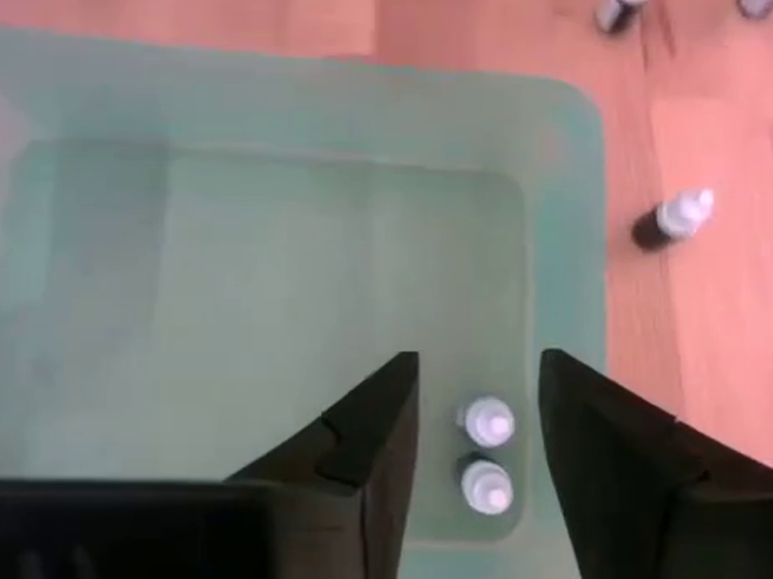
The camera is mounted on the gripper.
Query: Tell me the along-axis distance from the gripper's tips to the white-capped bottle located at x=486, y=417. Give it in millimeters. Return JSON.
Result: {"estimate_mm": 95}
Query: how far left-right is the white cap located at x=683, y=213 relative to the hand
Give it in millimeters. Return JSON. Positive means right.
Result: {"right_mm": 95}
Query: What side-to-side motion aligns the claw with the white-capped bottle located at x=486, y=417 in millimeters? Return JSON. Use signs: + is right.
Result: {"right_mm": 11}
Query: How far forward, along the gripper's axis, is the white cap located at x=683, y=213 from the tips of the jaws in millimeters? Return JSON.
Result: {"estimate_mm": 129}
Query: Should the gripper go up or down in the onboard camera view so it's aimed squarely at the white-capped bottle located at x=486, y=417? Return JSON.
Result: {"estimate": "down"}
